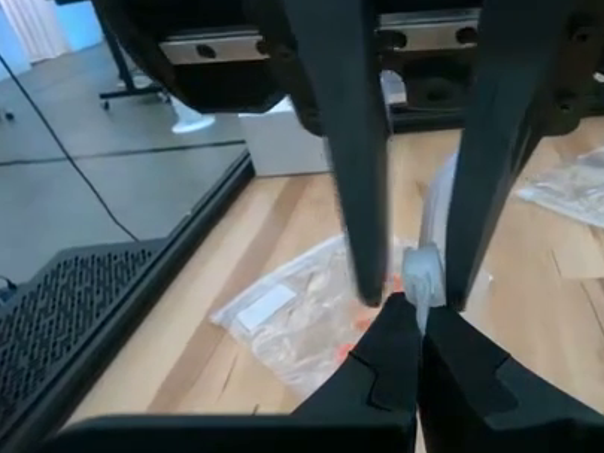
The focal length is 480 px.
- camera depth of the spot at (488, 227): 10.6 cm
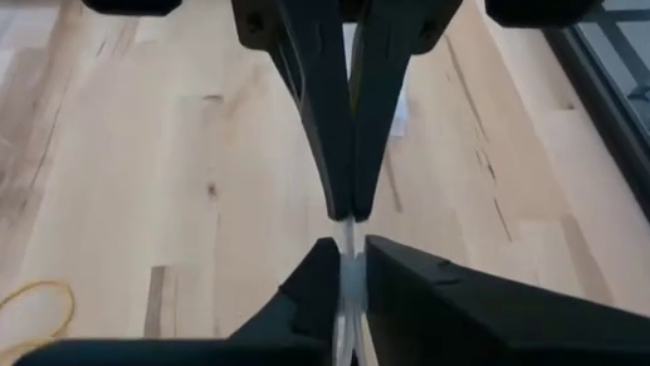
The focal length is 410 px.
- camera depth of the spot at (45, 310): 25.3 cm
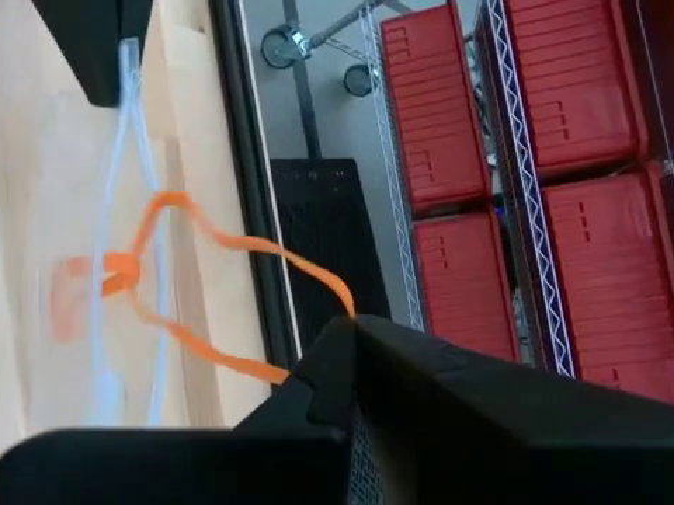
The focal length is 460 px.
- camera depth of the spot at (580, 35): 100.9 cm
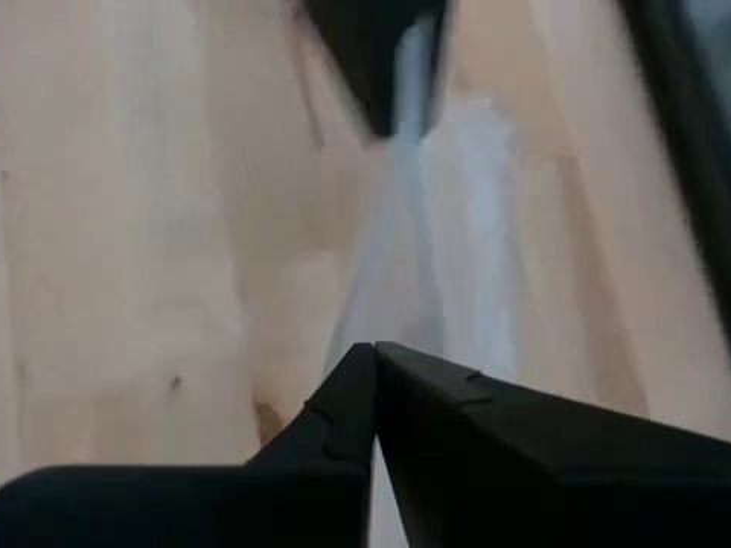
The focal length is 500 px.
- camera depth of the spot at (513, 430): 5.2 cm
